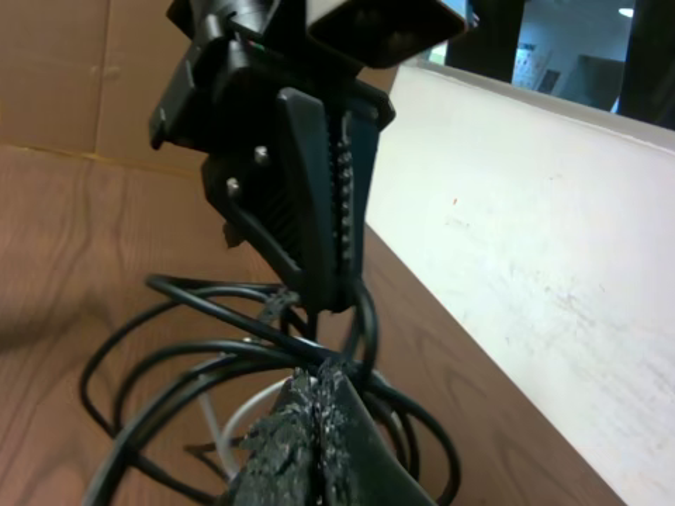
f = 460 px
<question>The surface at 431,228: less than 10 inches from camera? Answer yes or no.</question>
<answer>no</answer>
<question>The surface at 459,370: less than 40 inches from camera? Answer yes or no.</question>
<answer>yes</answer>
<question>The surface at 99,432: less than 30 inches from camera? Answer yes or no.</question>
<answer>yes</answer>
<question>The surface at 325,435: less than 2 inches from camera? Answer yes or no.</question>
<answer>no</answer>
